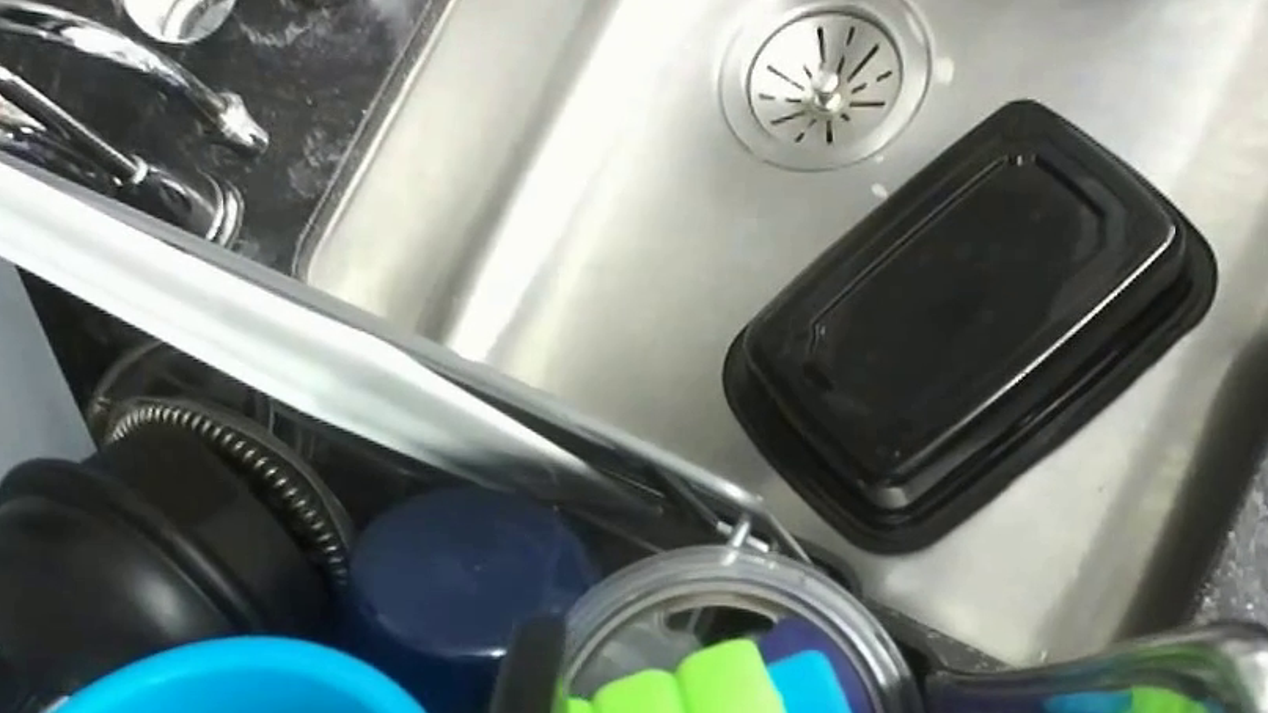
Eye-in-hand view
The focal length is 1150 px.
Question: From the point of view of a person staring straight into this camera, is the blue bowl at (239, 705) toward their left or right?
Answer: Right

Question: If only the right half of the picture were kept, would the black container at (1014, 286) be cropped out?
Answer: No

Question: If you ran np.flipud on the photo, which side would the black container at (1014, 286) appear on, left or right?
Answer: Right

